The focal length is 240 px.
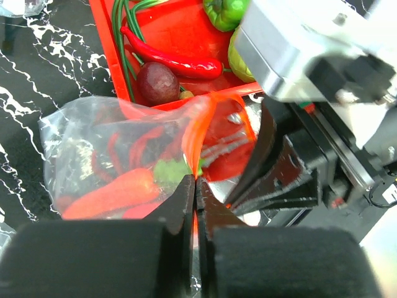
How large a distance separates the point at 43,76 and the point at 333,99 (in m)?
0.390

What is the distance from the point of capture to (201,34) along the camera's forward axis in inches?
15.83

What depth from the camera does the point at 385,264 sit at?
0.474 meters

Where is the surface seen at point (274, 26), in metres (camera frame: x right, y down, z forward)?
(0.027, -0.044, 0.085)

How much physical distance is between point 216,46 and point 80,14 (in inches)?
8.49

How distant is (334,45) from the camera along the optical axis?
0.247 ft

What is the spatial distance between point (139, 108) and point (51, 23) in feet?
0.689

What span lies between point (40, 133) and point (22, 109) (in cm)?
4.1

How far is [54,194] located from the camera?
0.312 m

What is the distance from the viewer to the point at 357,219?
1.510ft

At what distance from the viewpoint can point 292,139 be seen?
129mm

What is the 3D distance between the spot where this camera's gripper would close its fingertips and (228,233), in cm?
11.5

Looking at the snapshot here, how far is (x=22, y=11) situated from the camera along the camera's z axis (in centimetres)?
31.6

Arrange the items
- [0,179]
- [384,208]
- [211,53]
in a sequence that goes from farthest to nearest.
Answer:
[384,208] → [211,53] → [0,179]

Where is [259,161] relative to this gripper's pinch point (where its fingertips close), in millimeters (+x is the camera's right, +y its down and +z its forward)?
(45, -12, 25)

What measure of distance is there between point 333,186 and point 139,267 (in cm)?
15.5

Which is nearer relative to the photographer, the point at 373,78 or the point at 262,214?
the point at 373,78

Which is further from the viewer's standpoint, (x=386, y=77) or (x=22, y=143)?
(x=22, y=143)

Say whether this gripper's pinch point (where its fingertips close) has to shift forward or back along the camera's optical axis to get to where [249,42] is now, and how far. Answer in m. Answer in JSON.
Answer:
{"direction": "back", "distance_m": 0.050}

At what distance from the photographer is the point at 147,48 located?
34.1cm

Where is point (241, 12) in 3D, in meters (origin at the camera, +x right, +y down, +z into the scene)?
(0.061, -0.202, 0.349)

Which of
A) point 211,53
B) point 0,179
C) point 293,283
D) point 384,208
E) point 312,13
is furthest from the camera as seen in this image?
point 384,208

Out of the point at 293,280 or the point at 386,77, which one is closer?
the point at 293,280

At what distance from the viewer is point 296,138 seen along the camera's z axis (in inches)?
5.05

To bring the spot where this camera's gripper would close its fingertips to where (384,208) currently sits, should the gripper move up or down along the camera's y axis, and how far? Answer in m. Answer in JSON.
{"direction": "down", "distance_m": 0.094}

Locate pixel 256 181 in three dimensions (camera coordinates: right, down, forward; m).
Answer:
(0.043, 0.023, 0.182)
